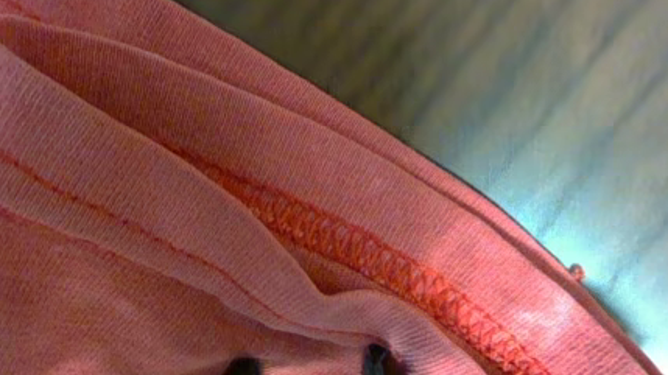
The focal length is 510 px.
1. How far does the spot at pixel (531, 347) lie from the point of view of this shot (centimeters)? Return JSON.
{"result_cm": 9.0}
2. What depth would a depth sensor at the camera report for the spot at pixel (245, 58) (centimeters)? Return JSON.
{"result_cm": 7.6}
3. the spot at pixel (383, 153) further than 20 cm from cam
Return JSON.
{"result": false}
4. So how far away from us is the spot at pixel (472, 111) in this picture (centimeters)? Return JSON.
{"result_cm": 8.1}
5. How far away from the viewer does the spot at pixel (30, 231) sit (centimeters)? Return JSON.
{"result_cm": 8.0}
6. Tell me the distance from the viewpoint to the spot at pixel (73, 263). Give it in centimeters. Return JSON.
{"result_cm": 8.3}
